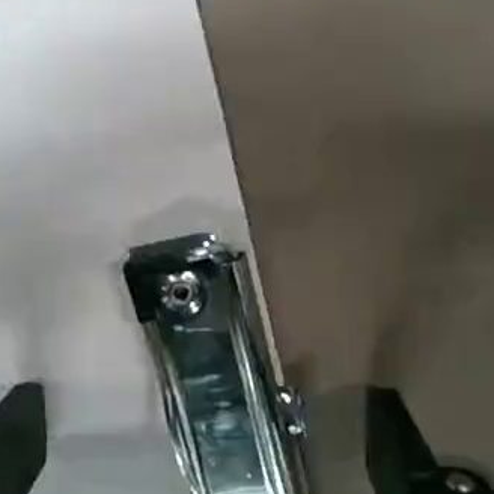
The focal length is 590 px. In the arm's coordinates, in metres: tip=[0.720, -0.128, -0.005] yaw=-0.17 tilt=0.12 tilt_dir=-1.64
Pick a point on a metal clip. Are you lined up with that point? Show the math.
Metal clip: at (210, 399)
Going straight down, the gripper lands at: (209, 399)
Error right in the picture ~ 0.001 m
Error up in the picture ~ 0.010 m
Picture right, in the arm's axes = (cos(yaw), sin(yaw)) = (cos(-0.17), sin(-0.17)) = (0.986, -0.169)
Picture up, in the arm's axes = (-sin(yaw), cos(yaw)) = (0.169, 0.986)
Move = error right * picture right + error up * picture up = 0.001 * (0.986, -0.169) + 0.010 * (0.169, 0.986) = (0.003, 0.010) m
Target = tip + move = (0.720, -0.128) + (0.003, 0.010) = (0.723, -0.118) m
Distance to move = sqrt(0.003**2 + 0.010**2) = 0.010 m
Lined up (within 0.02 m)? 0.010 < 0.02, so yes
